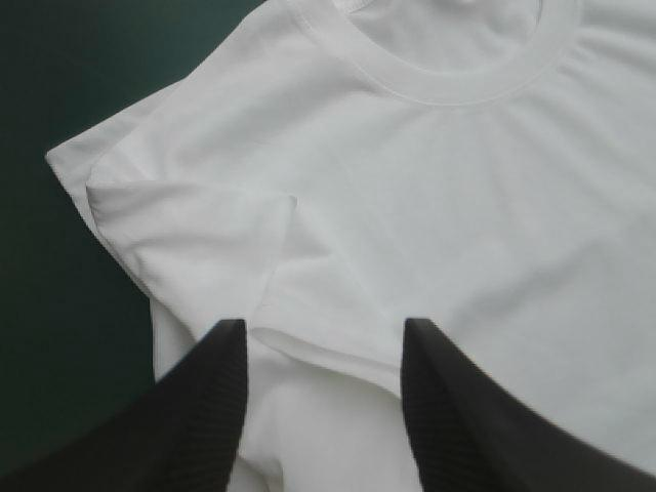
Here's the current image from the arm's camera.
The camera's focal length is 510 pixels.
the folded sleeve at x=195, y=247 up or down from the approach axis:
down
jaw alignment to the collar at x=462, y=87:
3.2 inches right; 1.6 inches up
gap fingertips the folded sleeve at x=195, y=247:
6.5 inches
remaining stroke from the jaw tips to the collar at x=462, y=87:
8.1 inches
